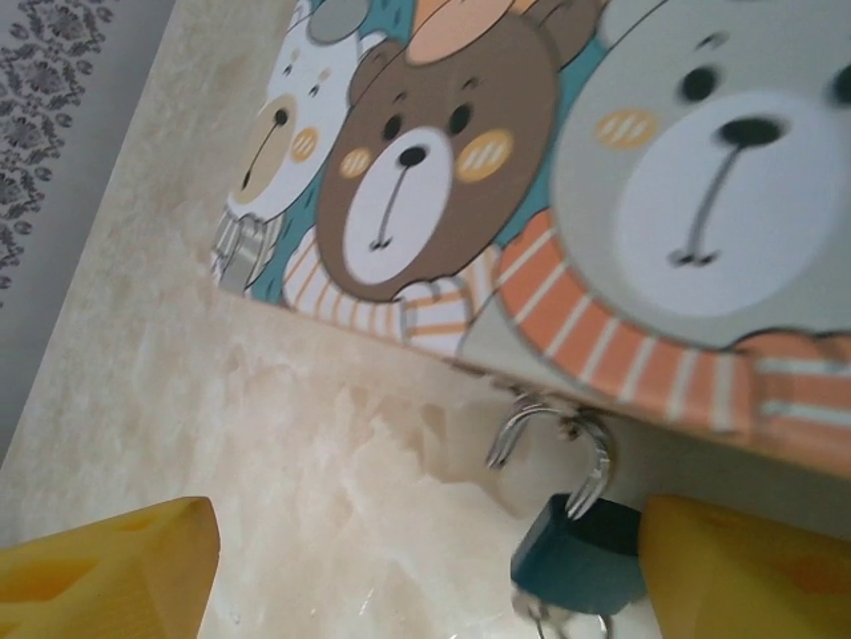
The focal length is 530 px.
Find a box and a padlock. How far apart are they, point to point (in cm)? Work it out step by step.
Box: pixel (532, 175), depth ≈ 6.6 cm
Padlock: pixel (575, 557), depth ≈ 9.7 cm
Gap in the image plane ≈ 6.4 cm
Depth gap = 9.7 − 6.6 = 3.1 cm
Straight-line distance = √(gap in the image plane² + depth gap²) = √(6.4² + 3.1²) = 7.1 cm
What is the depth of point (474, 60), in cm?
7.9
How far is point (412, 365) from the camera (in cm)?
17.3
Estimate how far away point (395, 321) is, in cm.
7.6
